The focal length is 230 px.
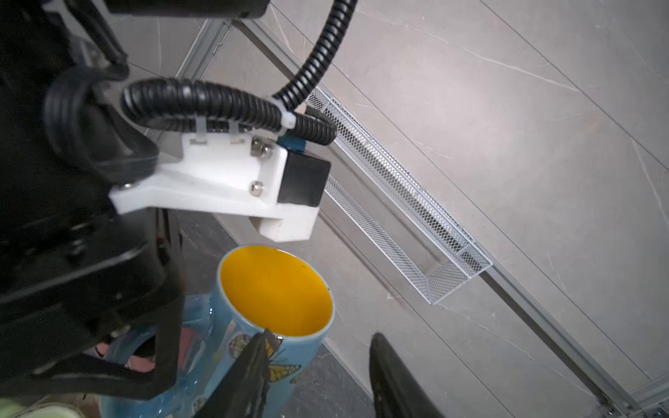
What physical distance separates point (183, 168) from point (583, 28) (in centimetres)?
69.3

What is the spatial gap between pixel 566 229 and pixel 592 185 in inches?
3.45

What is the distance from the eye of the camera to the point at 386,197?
55.8cm

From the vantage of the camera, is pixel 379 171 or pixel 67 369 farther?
pixel 379 171

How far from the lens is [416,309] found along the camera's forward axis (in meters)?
0.572

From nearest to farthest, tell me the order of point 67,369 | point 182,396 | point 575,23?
point 67,369 < point 182,396 < point 575,23

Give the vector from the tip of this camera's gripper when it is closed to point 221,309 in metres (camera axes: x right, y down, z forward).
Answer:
(-0.052, 0.001, 0.035)

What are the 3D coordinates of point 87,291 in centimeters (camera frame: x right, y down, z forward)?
(-6.3, 2.1, 6.3)

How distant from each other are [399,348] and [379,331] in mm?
62

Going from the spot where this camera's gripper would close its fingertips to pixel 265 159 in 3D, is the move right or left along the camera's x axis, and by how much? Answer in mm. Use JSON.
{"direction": "left", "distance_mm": 24}

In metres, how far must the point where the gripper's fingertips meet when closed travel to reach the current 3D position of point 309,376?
0.499

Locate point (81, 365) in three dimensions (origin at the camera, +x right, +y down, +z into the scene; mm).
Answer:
(-99, 61, 98)

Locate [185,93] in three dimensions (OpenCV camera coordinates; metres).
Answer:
(-0.040, -0.033, 0.070)

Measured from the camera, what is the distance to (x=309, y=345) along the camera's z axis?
5.34 inches

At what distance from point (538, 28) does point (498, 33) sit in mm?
64

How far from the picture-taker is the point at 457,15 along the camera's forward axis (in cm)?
47.3

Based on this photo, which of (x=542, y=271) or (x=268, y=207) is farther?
(x=542, y=271)

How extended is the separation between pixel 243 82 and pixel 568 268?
835mm

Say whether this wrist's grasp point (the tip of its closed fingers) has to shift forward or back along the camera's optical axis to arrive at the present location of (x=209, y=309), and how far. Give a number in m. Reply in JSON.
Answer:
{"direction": "forward", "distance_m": 0.041}

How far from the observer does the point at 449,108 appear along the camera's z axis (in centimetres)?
49.7

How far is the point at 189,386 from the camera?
13.7 centimetres

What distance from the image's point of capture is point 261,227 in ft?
0.368

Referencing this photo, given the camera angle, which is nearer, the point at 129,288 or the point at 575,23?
the point at 129,288

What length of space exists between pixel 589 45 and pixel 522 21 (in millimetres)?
119

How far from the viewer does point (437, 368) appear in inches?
22.67

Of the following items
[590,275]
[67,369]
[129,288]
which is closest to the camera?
[129,288]

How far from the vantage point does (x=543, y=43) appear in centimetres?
44.4
